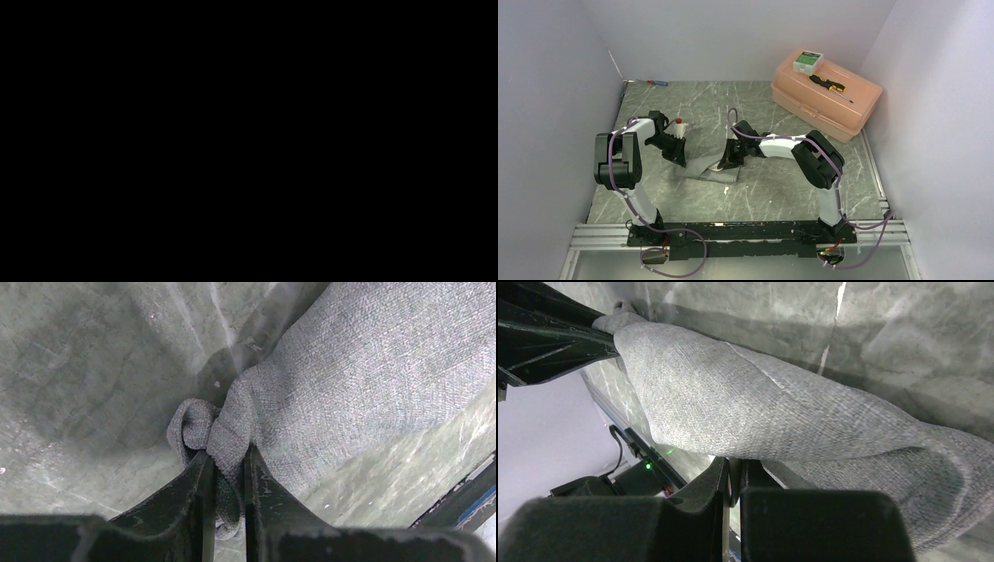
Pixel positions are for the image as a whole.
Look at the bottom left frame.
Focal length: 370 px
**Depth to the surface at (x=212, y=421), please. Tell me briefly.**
The range from the camera to the surface at (x=212, y=421) is 14.0 centimetres.

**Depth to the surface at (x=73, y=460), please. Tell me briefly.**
The range from the camera to the surface at (x=73, y=460) is 13.1 centimetres.

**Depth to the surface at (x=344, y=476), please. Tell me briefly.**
The range from the camera to the surface at (x=344, y=476) is 22.3 centimetres.

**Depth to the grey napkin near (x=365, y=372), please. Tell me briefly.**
The range from the camera to the grey napkin near (x=365, y=372) is 12.9 centimetres.

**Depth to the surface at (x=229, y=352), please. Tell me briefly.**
The range from the camera to the surface at (x=229, y=352) is 13.8 centimetres.

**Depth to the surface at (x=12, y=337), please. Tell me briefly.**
The range from the camera to the surface at (x=12, y=337) is 10.2 centimetres.

